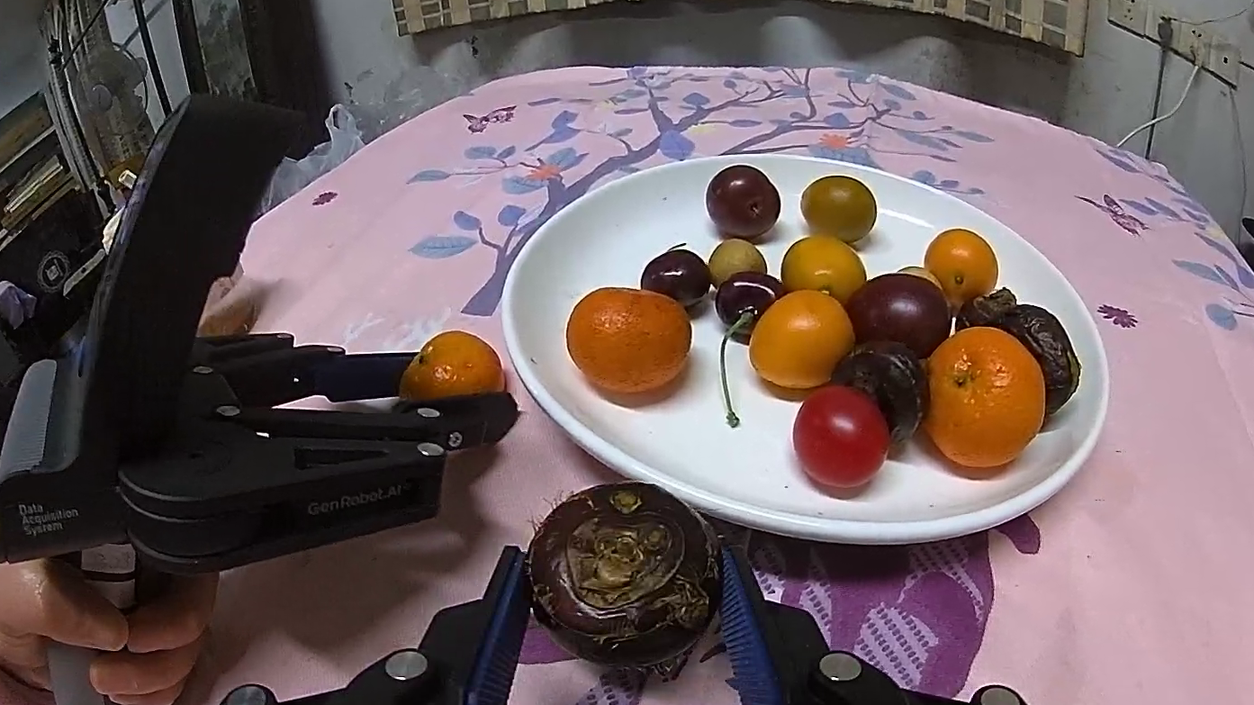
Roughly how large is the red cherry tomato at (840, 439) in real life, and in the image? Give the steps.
True size ≈ 3.0 cm
Endpoints: (840, 386), (840, 489)
Apparent size = 489 - 386 = 103 px
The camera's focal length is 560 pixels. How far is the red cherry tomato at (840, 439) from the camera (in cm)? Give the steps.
Distance from the camera = focal length * true size / apparent size = 560 * 3.0 / 103 = 16.3 cm
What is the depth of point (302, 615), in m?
0.160
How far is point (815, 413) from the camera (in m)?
0.157
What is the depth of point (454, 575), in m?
0.169
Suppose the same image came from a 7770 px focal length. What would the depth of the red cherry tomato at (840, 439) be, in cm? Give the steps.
Distance from the camera = focal length * true size / apparent size = 7770 * 3.0 / 103 = 226.3 cm
